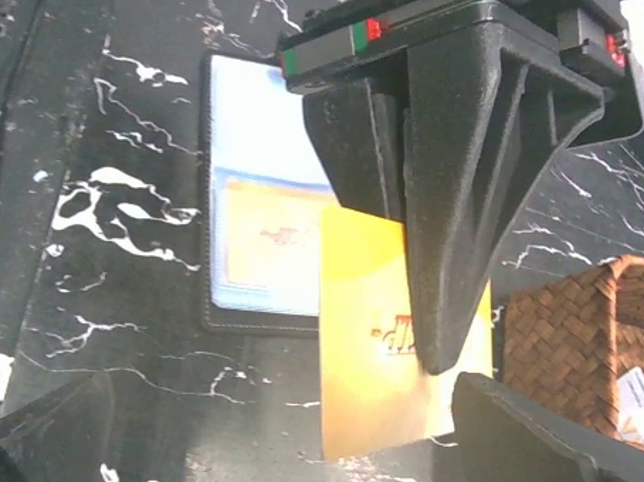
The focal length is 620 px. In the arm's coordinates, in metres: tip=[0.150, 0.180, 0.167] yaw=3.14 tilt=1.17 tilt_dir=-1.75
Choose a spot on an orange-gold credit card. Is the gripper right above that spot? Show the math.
Orange-gold credit card: at (386, 403)
Where the gripper would land: (281, 385)
Offset right in the image ≈ 0.021 m
Offset up in the image ≈ -0.005 m
Image right, in the arm's axes = (cos(yaw), sin(yaw)) = (cos(3.14), sin(3.14)) = (-1.000, 0.002)
Image up, in the arm's axes = (-sin(yaw), cos(yaw)) = (-0.002, -1.000)
Move = offset right × image right + offset up × image up = 0.021 × (-1.000, 0.002) + (-0.005) × (-0.002, -1.000) = (-0.021, 0.005) m
Goal = tip + move = (0.150, 0.180) + (-0.021, 0.005) = (0.129, 0.185) m
Length of the move = √((-0.021)² + 0.005²) = 0.022 m
Lined up (within 0.02 m)? 0.022 ≥ 0.02, so no
